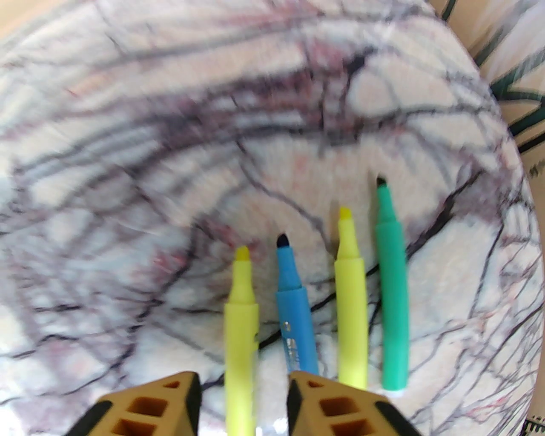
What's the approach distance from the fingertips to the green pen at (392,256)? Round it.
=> 2 inches.
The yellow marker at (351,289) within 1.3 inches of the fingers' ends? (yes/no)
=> No.
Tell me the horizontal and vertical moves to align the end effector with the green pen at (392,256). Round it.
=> Right 3 inches, then up 0 inches.
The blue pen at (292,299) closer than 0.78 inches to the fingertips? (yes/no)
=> No.
